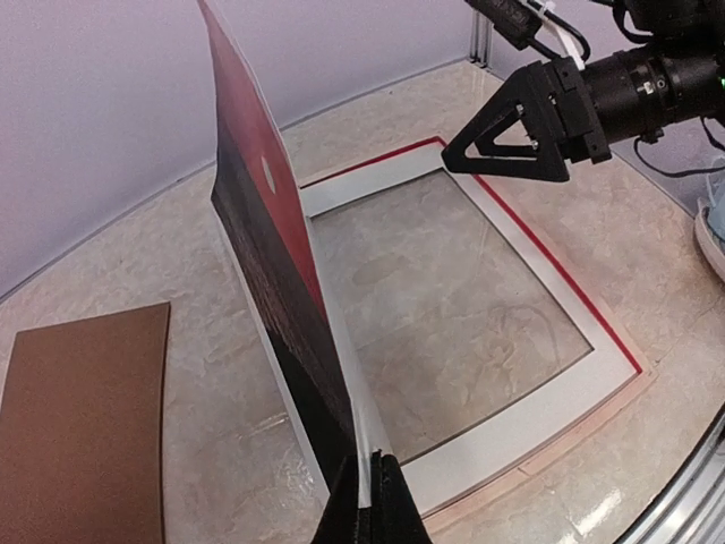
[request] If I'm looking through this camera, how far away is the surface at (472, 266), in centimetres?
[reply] 43.5 centimetres
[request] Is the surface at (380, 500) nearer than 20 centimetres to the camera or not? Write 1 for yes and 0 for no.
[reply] 1
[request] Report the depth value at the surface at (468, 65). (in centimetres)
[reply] 70.6 centimetres
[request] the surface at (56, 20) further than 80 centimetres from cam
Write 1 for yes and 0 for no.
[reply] 0
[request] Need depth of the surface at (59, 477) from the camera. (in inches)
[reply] 12.9 inches
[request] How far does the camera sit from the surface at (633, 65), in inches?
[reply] 7.2 inches
